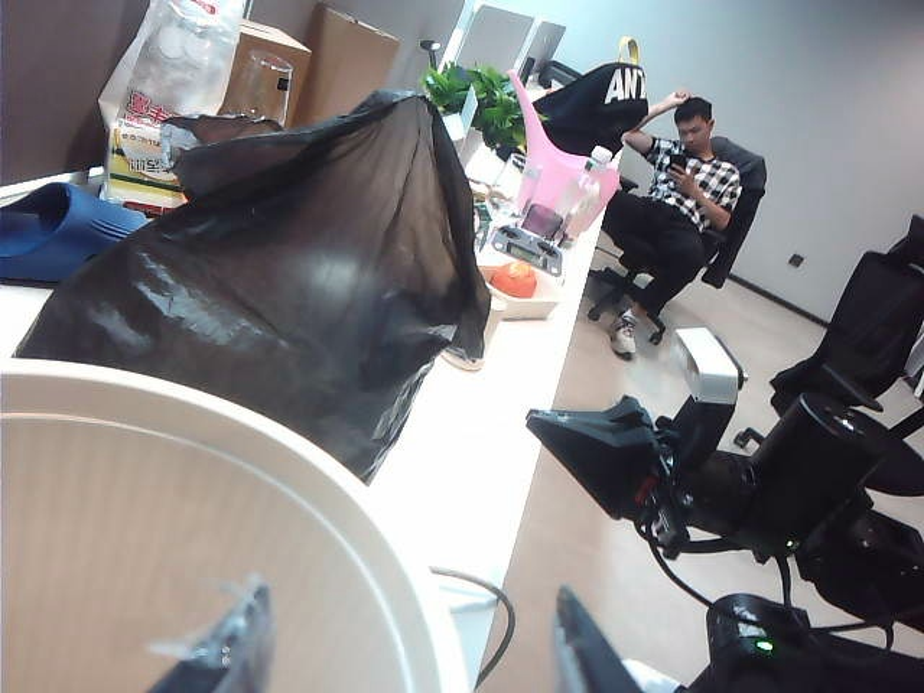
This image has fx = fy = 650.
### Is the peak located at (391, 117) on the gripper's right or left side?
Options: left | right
left

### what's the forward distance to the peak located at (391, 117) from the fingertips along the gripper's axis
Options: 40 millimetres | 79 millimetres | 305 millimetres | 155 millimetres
305 millimetres

